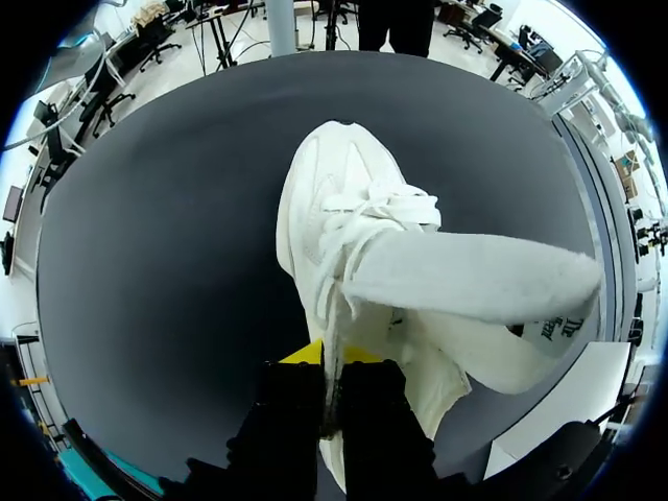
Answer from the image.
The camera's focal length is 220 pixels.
1. For this image, determine the depth of the surface at 160,335.
A: 17.5 cm B: 8.2 cm
A
2. Straight-line distance, the surface at 215,216 to the surface at 171,366?
A: 84.2 cm B: 49.7 cm C: 17.3 cm D: 29.3 cm
C
3. What's the z-distance of the surface at 159,299 from the camera?
A: 37.1 cm B: 154.0 cm C: 18.2 cm D: 75.6 cm
C
4. Range to the surface at 172,191?
A: 20.5 cm B: 11.3 cm C: 36.9 cm D: 66.6 cm
A
5. depth from camera for the surface at 240,207
A: 30.4 cm B: 20.5 cm C: 45.1 cm
B
6. How far is the surface at 172,191 located from the surface at 160,335?
A: 111.9 cm B: 16.6 cm C: 31.4 cm D: 59.3 cm
B
